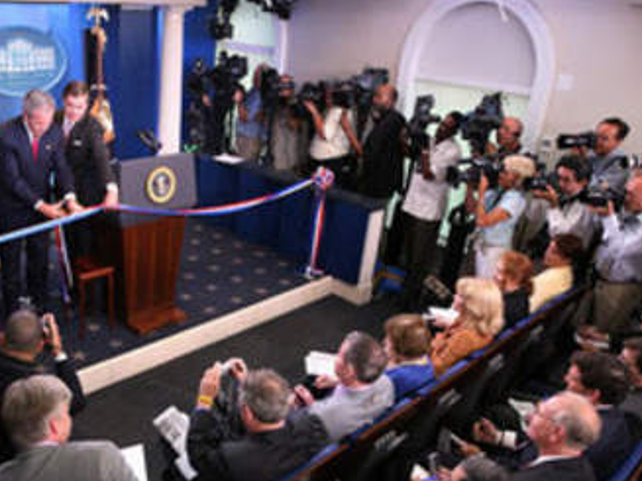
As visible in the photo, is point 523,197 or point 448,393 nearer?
point 448,393

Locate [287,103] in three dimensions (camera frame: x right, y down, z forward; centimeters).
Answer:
(-45, -159, 736)

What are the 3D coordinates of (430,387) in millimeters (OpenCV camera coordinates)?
(505, 721, 3026)

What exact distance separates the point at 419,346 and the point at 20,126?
3002mm

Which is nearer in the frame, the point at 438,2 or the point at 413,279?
the point at 413,279

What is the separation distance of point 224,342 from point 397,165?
285 centimetres

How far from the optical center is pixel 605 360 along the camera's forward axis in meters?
2.97

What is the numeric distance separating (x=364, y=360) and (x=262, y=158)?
562cm

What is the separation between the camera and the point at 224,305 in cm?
519

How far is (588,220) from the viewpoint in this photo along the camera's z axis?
16.6ft

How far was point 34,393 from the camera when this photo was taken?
1.81m

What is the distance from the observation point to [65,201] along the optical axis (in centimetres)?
414

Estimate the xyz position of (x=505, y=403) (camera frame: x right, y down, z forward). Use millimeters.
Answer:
(1080, 1008, 3897)

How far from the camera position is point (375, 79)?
7928mm

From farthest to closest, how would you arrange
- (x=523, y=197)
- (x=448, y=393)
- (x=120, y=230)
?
1. (x=523, y=197)
2. (x=120, y=230)
3. (x=448, y=393)

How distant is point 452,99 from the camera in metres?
8.27

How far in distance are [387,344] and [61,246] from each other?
290cm

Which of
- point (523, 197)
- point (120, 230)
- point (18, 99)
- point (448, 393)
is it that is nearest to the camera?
point (448, 393)

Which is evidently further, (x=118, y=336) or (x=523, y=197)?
(x=523, y=197)

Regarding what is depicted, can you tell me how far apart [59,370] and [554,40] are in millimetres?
6683

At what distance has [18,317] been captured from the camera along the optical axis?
2.23 metres

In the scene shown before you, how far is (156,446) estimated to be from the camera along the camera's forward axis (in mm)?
3581

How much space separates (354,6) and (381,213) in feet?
12.5
